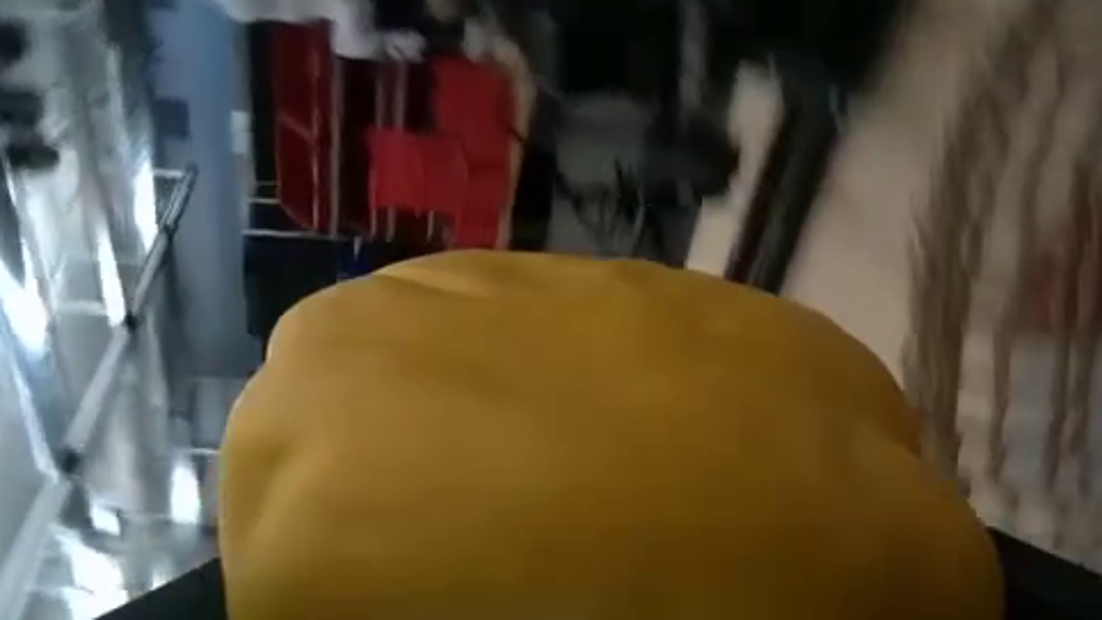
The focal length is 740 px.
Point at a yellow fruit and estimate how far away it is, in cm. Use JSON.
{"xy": [613, 566], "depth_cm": 6.4}
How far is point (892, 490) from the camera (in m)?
0.07
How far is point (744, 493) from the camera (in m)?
0.07
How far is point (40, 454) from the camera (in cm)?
427.7
